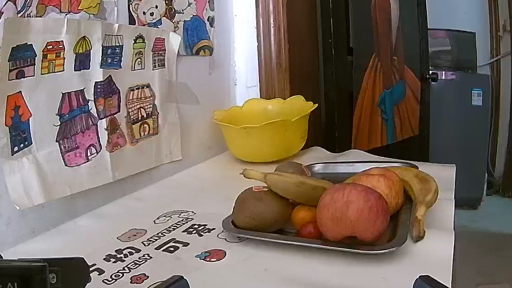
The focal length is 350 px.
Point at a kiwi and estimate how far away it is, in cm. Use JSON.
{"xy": [260, 209], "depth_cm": 35.8}
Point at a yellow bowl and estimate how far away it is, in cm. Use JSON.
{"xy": [262, 130], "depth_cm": 61.2}
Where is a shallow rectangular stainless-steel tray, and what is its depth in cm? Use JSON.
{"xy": [336, 170], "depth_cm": 58.2}
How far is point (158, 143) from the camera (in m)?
0.58
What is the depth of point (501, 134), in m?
2.16
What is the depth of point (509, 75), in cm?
200.1
